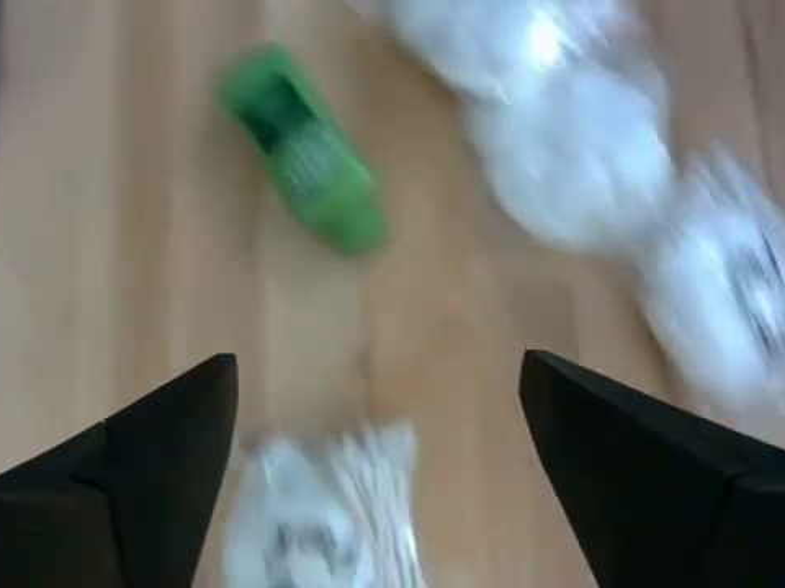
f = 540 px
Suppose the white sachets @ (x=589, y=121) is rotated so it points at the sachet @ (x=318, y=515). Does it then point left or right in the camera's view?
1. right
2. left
2.
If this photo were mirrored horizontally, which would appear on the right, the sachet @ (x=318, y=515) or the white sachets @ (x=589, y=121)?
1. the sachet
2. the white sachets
1.
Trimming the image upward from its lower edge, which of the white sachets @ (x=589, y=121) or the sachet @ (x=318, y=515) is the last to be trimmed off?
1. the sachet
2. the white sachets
2.
